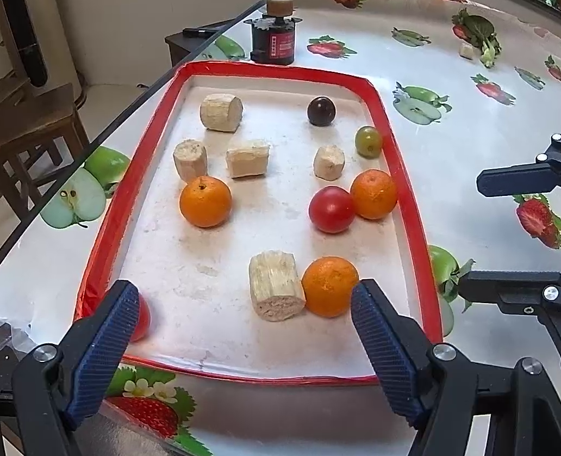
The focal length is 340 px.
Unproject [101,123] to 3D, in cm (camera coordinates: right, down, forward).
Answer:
(-96.3, -55.4, 156.9)

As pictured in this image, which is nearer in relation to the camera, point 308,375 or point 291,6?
point 308,375

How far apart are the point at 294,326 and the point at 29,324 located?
0.175 metres

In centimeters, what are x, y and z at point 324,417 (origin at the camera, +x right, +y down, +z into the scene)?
(2.7, 10.6, 16.6)

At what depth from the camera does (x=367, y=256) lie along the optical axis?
0.231 m

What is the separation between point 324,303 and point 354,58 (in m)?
0.387

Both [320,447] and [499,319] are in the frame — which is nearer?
[320,447]

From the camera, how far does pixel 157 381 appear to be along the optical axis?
170 mm

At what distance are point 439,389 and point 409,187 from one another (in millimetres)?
189

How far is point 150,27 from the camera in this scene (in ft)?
4.749

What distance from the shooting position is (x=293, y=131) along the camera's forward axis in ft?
1.001

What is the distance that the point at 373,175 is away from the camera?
23.8cm

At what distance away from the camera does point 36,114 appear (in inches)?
32.76

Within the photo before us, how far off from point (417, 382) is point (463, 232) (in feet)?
0.701

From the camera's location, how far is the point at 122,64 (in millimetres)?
1669

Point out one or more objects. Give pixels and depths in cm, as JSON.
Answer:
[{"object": "red-rimmed white tray", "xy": [402, 186], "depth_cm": 24.5}, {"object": "cork lid", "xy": [280, 6], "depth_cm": 34.7}, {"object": "table", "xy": [505, 121], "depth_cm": 36.2}, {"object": "small leafy scrap", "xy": [478, 42], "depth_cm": 52.4}, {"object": "dark plum", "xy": [320, 110], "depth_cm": 30.1}, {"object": "green fruit", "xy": [368, 141], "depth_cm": 28.1}]

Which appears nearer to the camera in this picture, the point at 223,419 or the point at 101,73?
the point at 223,419

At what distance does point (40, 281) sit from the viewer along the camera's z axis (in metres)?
0.189
